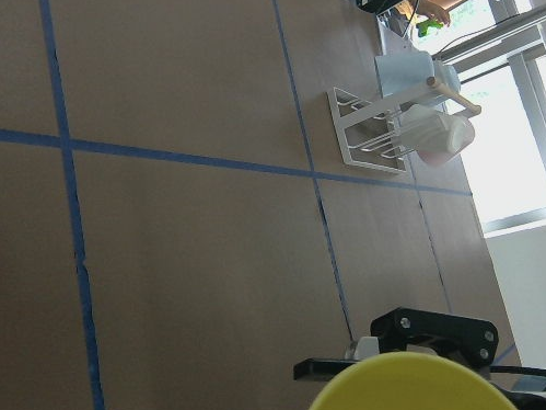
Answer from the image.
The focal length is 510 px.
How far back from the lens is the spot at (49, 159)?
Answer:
41 cm
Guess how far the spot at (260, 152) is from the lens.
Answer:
65 cm
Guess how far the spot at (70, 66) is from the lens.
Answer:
45 cm
